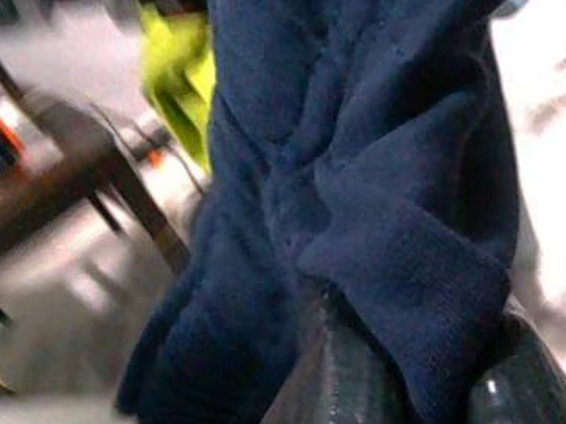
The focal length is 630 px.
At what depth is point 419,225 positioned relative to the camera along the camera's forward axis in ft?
0.220

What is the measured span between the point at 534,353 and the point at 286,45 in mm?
75

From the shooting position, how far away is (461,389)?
0.061 m

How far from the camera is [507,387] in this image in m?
0.059

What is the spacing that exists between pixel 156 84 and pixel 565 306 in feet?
2.309

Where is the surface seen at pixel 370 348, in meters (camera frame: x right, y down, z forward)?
(0.009, 0.014, 0.064)

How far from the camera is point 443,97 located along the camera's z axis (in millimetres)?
83

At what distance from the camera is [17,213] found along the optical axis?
94.2 cm

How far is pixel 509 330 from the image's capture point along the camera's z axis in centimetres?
6.5

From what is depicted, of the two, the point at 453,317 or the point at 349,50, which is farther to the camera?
the point at 349,50

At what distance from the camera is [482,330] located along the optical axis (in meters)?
0.062

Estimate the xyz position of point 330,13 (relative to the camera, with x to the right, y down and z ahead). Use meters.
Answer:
(0.008, -0.034, 0.110)

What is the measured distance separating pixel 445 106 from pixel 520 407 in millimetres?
39

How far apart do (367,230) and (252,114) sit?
0.198 feet

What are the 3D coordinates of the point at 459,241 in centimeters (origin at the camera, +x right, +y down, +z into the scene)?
(1.9, 0.3, 6.6)

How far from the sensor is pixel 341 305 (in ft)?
0.229

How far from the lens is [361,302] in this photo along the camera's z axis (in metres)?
0.068

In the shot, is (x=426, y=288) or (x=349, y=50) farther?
(x=349, y=50)

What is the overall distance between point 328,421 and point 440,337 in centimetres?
1.4

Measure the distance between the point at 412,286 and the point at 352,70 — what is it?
49mm
